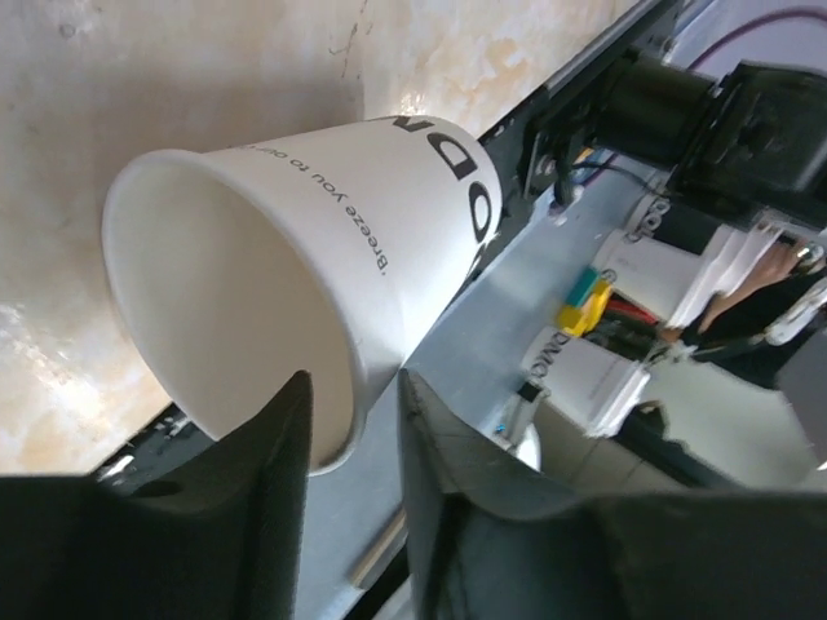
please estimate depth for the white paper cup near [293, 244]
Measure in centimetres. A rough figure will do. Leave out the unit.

11

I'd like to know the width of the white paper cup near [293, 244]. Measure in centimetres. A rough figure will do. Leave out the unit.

8

